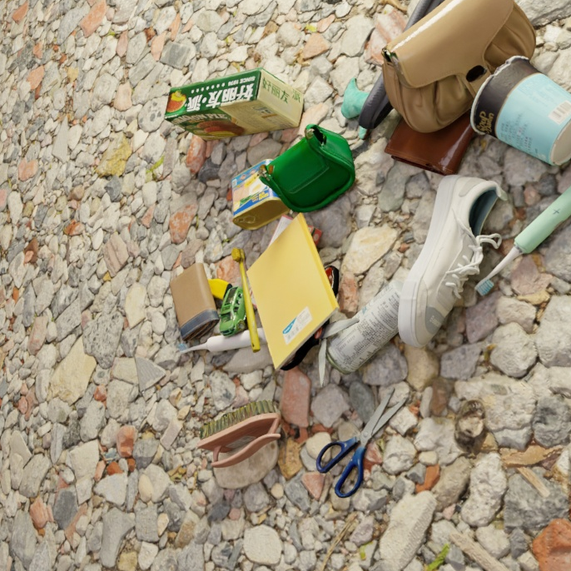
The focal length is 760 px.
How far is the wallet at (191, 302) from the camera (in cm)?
132.8
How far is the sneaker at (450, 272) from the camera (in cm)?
99.2
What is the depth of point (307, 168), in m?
1.146
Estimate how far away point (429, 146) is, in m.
1.079
